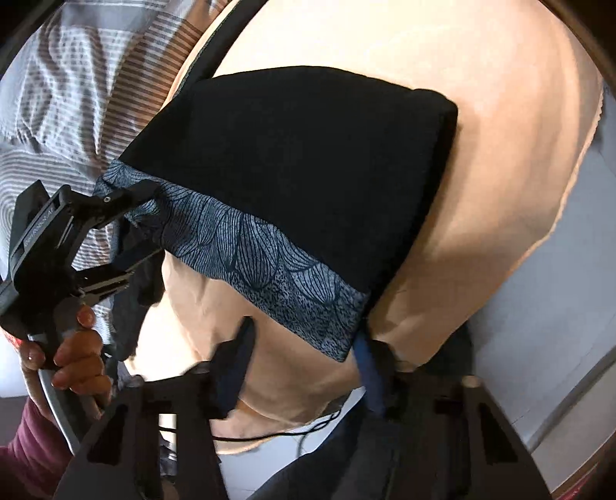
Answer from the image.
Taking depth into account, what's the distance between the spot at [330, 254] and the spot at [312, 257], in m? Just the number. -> 0.010
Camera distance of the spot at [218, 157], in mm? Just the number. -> 147
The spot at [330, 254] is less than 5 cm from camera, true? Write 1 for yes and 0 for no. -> 0
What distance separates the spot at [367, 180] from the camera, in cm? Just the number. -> 10.7
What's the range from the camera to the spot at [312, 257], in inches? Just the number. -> 4.7
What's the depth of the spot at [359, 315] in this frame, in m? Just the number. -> 0.111
